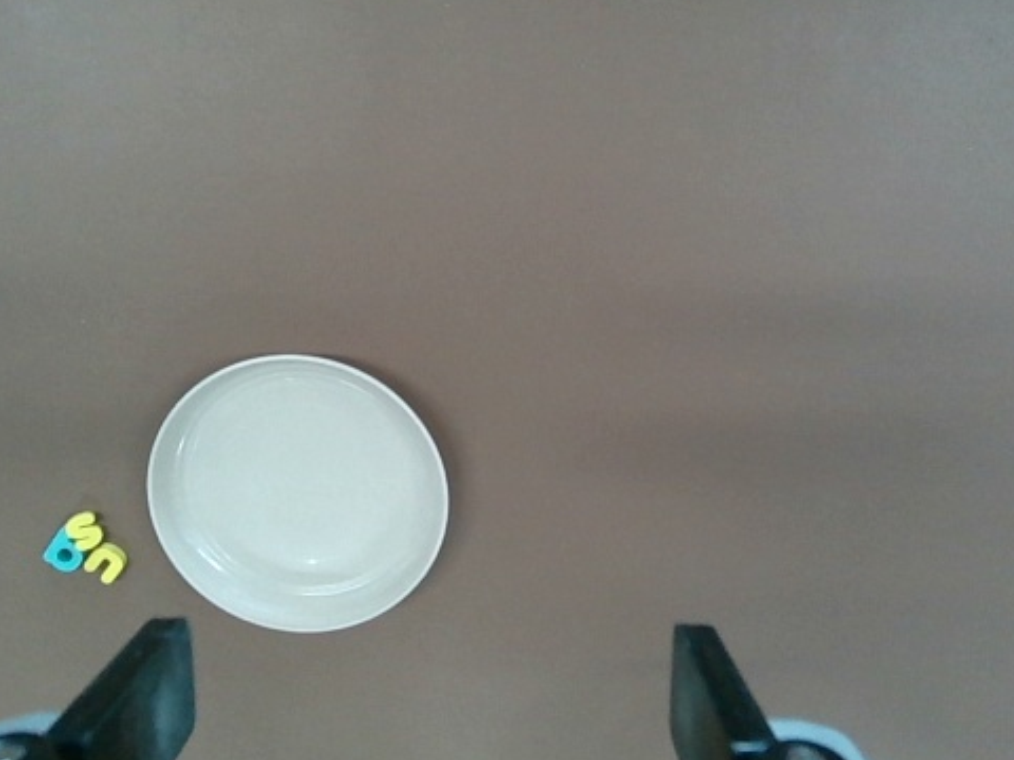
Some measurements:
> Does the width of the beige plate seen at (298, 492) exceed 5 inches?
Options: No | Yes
Yes
